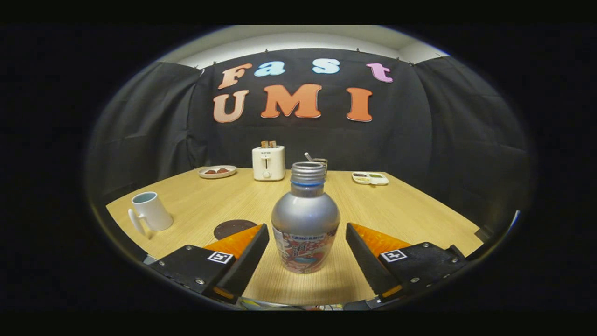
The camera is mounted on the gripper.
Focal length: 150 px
[request] What depth would a depth sensor at the camera report for the white toaster at column 268, row 162? I need it in centimeters. Just the number.
[reply] 68.1
[request] Which has the larger depth value, the small divided tray at column 370, row 178 or the dark round coaster at column 232, row 227?
[reply] small divided tray
[request] Checking: how far is the silver bottle at column 305, row 224 from my camera right now? I need it in centimeters. Just the number.
[reply] 13.3
[request] Check whether point column 245, row 189 lies at a greater depth than the wooden table at column 401, row 210. Yes or no?
[reply] Yes
[request] Taking point column 244, row 250 as the closer one, how much farther is point column 279, row 112? I need it in centimeters. Just the number.
[reply] 81.0
[request] Distance of point column 218, row 189 from the lens? I need it in centimeters. Just the number.
[reply] 53.7
[request] Work out whether point column 374, row 143 or point column 252, row 218 is the more distant one.
[reply] point column 374, row 143
